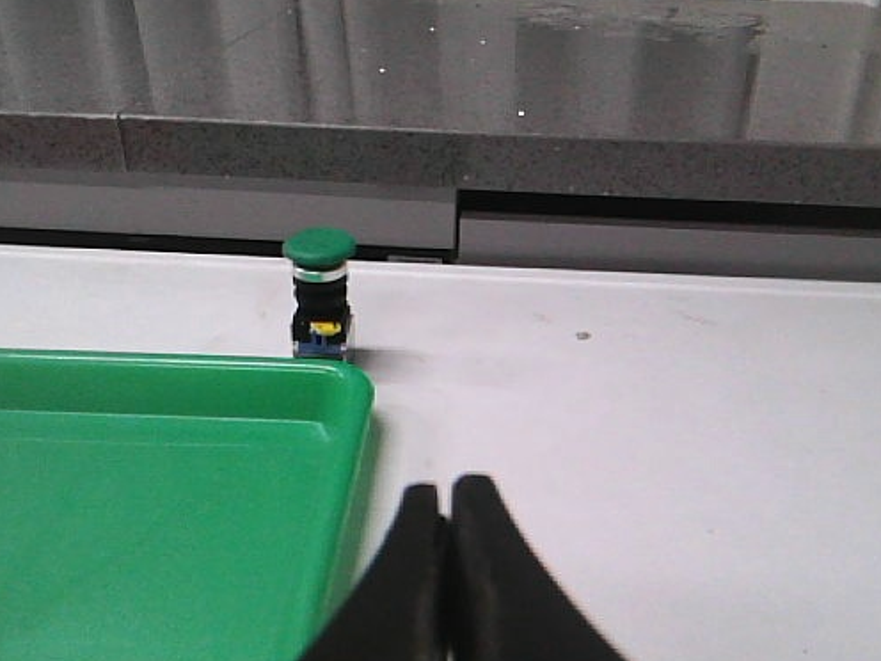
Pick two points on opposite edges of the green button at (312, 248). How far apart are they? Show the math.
Actual span: about 3.6 cm
Edge pixels: (283, 248), (354, 248)
Span in the image = 354 - 283 = 71 px
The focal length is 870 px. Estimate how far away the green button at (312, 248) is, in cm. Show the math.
Distance from the camera = focal length * actual span / span in the image = 870 * 3.6 / 71 = 44.1 cm
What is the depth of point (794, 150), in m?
0.550
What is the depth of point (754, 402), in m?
0.467
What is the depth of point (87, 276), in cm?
58.5
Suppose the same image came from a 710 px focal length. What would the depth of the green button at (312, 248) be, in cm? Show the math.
Distance from the camera = focal length * actual span / span in the image = 710 * 3.6 / 71 = 36.0 cm
